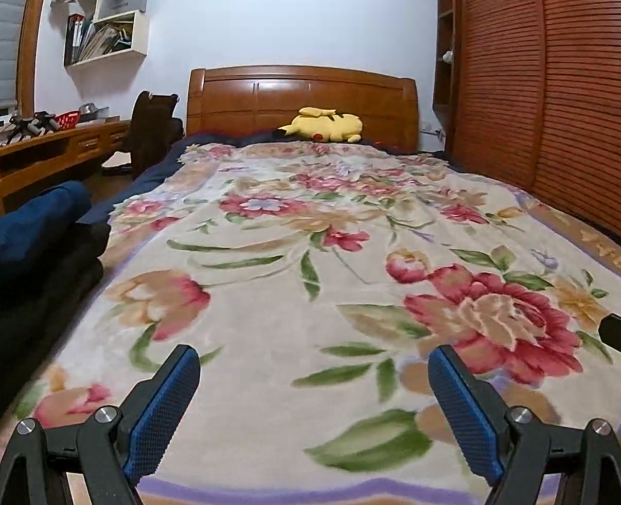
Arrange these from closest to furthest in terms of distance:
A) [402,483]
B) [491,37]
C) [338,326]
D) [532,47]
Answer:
[402,483] < [338,326] < [532,47] < [491,37]

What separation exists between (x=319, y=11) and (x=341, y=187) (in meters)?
1.44

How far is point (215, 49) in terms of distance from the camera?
1.59 metres

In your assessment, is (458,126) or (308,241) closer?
(308,241)

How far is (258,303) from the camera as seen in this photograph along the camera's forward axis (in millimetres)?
375

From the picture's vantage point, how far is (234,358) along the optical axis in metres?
0.29

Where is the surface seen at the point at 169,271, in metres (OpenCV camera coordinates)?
(-0.204, 0.025, 0.428)

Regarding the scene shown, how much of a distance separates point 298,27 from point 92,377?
2.02 meters

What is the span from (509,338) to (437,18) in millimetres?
2195

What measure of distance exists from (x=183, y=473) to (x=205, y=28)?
2113 millimetres

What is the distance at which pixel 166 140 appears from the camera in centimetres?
138.4

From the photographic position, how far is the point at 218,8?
57.92 inches

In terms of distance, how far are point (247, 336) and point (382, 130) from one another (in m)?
1.77

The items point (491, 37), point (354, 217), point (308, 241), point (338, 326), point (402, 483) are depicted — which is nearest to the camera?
point (402, 483)

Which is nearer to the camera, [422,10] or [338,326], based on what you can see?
[338,326]

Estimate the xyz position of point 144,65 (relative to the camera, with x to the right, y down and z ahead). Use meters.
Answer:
(-1.039, -1.187, 1.551)

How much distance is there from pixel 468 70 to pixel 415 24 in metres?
0.61

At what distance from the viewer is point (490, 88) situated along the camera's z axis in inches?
47.03

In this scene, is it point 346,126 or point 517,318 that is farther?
point 346,126

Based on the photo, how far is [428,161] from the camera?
1483mm

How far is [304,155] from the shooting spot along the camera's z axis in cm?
141.1

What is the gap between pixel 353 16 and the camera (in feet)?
5.20

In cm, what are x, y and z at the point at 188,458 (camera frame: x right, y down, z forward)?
(-8.6, 14.3, 17.7)
